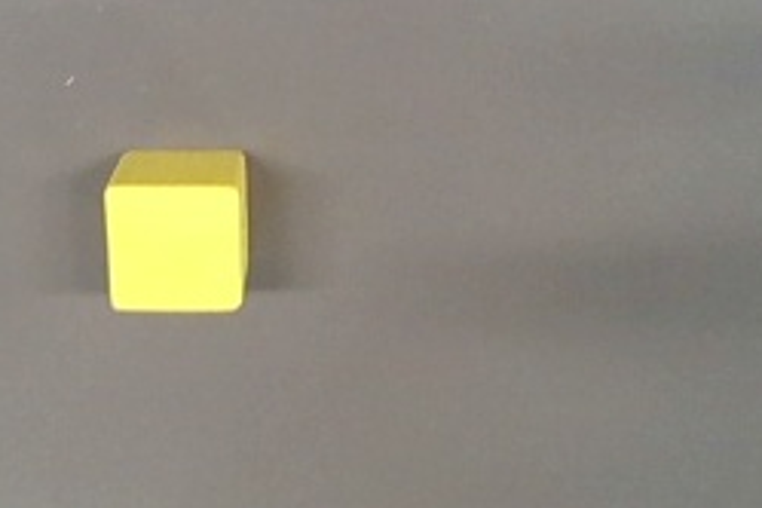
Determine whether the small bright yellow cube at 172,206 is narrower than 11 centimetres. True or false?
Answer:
True
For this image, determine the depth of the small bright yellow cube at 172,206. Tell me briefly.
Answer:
The distance between the lens and the small bright yellow cube at 172,206 is 0.431 metres.
